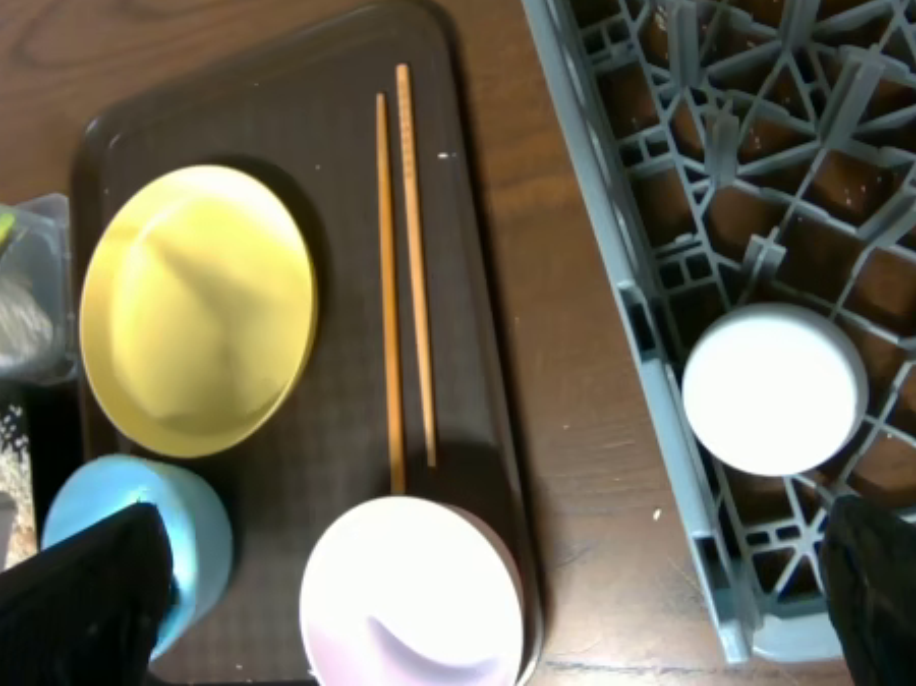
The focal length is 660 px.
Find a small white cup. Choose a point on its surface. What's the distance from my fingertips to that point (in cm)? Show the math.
Where the fingertips would meet: pixel (481, 559), depth ≈ 9.5 cm
Small white cup: pixel (774, 387), depth ≈ 22.5 cm
Ahead = object depth - fingertip depth = 22.5 - 9.5 = 13.0 cm
Right of the fingertips ≈ 10.0 cm
Down from the fingertips ≈ -1.1 cm
Distance = √(ahead² + right² + down²) = √(13.0² + 10.0² + (-1.1)²) = 16.4 cm
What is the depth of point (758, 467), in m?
0.23
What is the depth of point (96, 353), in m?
0.44
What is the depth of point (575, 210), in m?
0.36
